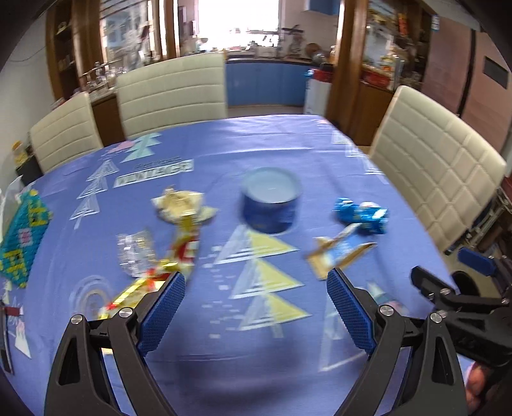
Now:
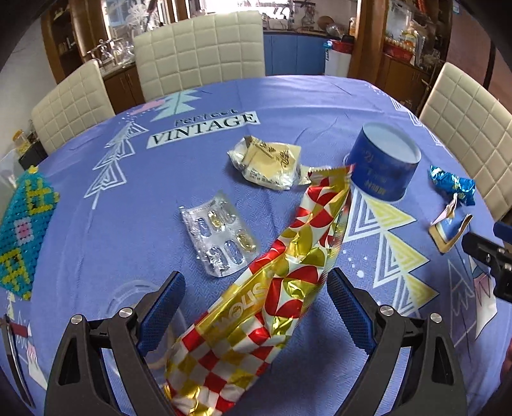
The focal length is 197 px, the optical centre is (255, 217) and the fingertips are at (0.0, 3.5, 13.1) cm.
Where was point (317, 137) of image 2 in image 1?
[228, 182]
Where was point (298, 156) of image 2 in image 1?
[200, 200]
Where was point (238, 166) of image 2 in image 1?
[157, 209]
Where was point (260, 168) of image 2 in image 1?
[171, 210]
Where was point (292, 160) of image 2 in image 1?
[193, 204]
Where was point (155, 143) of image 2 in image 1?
[119, 184]
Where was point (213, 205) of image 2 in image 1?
[142, 234]
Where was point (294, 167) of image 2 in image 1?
[197, 208]
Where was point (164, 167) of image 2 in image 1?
[121, 204]
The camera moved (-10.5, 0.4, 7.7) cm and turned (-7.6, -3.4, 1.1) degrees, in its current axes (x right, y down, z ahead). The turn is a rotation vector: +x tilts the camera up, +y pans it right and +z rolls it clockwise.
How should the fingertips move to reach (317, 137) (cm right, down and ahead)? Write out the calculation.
Match in image 1: (228, 182)
Lens distortion: too large to triangulate
Estimated depth ≈ 23.1 cm
Right of the camera ≈ 8.0 cm
Down from the camera ≈ -10.3 cm
From the fingertips = (right, down, depth) - fingertips = (8.0, -10.3, 23.1) - (0.0, 3.5, 13.1) = (8.0, -13.8, 10.0) cm
Between the fingers? no
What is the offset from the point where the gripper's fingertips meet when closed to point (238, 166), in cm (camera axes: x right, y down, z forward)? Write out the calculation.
Match in image 1: (157, 209)
Lens distortion: too large to triangulate
Estimated depth ≈ 17.7 cm
Right of the camera = (x - centre x) * depth / focal length = (238 - 255) * 17.7 / 197 = -1.5 cm
Down from the camera = (y - centre y) * depth / focal length = (166 - 217) * 17.7 / 197 = -4.6 cm
From the fingertips = (right, down, depth) - fingertips = (-1.5, -4.6, 17.7) - (0.0, 3.5, 13.1) = (-1.5, -8.1, 4.6) cm
Between the fingers? no
